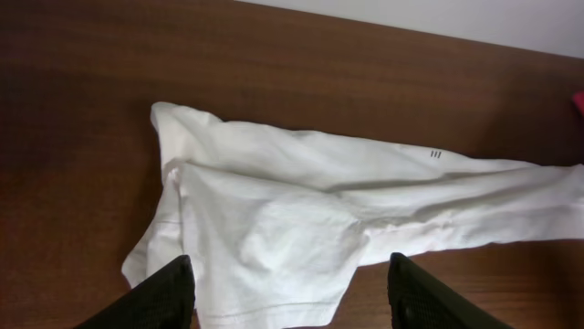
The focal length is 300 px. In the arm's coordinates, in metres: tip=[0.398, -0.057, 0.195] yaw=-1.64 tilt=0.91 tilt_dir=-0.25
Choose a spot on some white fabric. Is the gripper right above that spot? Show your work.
White fabric: pixel (293, 206)
Where the gripper would land: (243, 290)
Gap right in the image: about 0.043 m
Gap up in the image: about 0.078 m
Image right, in the arm's axes = (cos(yaw), sin(yaw)) = (cos(-1.64), sin(-1.64)) = (-0.069, -0.998)
Image up, in the arm's axes = (-sin(yaw), cos(yaw)) = (0.998, -0.069)
Move = gap right * image right + gap up * image up = 0.043 * (-0.069, -0.998) + 0.078 * (0.998, -0.069) = (0.075, -0.048) m
Goal = tip + move = (0.398, -0.057) + (0.075, -0.048) = (0.473, -0.105) m
Distance to move = sqrt(0.075^2 + (-0.048)^2) = 0.089 m
Lined up (within 0.02 m)? 0.089 >= 0.02, so no
